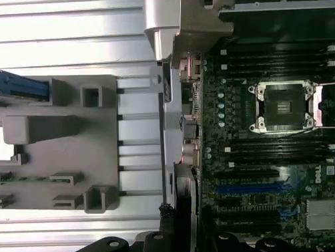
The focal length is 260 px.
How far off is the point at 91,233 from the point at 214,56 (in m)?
0.34

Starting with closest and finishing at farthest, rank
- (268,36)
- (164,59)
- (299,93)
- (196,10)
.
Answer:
(196,10)
(164,59)
(268,36)
(299,93)

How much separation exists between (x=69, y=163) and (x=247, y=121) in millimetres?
279

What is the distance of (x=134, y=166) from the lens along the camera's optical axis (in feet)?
1.35

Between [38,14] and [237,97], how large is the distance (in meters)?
0.33

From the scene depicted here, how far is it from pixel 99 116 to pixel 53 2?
18.7 centimetres

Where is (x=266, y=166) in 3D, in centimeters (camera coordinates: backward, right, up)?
(-37.8, 14.5, -5.9)

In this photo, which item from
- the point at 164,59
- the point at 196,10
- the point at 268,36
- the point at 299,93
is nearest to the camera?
the point at 196,10

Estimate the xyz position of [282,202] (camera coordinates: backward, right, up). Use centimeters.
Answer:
(-38.1, 17.1, -11.3)

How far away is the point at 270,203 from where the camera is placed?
1.251 feet

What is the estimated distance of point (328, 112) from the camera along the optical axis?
0.37 meters

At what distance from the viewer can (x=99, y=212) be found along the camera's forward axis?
1.239ft

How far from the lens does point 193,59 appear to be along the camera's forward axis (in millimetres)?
144

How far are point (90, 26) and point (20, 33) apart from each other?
0.362 feet

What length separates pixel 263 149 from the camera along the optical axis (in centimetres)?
37.8

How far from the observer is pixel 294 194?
379 millimetres

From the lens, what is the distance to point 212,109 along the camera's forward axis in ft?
1.25

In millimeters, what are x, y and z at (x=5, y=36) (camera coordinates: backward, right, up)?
(-417, -252, 138)

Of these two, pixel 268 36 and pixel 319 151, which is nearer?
pixel 268 36

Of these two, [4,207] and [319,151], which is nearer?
[319,151]

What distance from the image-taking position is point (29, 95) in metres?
0.33

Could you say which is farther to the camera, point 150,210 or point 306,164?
point 150,210

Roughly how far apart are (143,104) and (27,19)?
222mm
